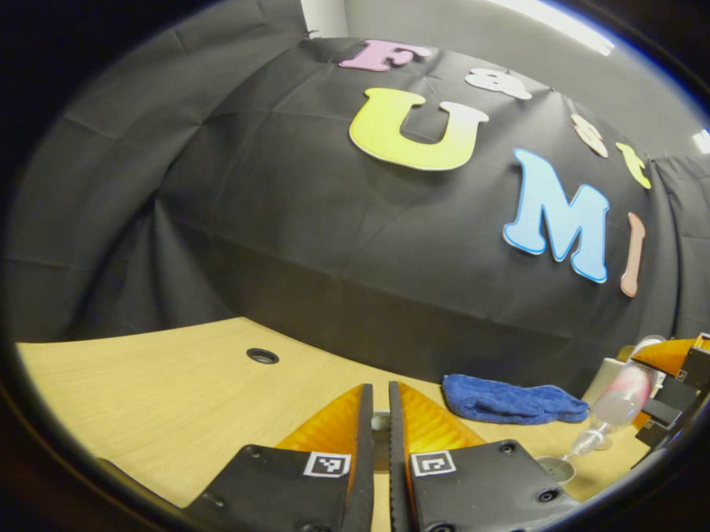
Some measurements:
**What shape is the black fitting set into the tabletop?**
It is round, looking like an oval from this angle.

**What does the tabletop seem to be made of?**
Light wood or wood-look laminate

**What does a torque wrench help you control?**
It helps you control how tightly a bolt or nut is turned.

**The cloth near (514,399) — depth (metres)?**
Looks like 0.355 m.

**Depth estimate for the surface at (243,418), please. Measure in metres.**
It's roughly 0.207 m from the lens.

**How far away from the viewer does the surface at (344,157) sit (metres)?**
Close to 0.535 m.

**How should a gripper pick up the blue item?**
Pinch a fold and lift

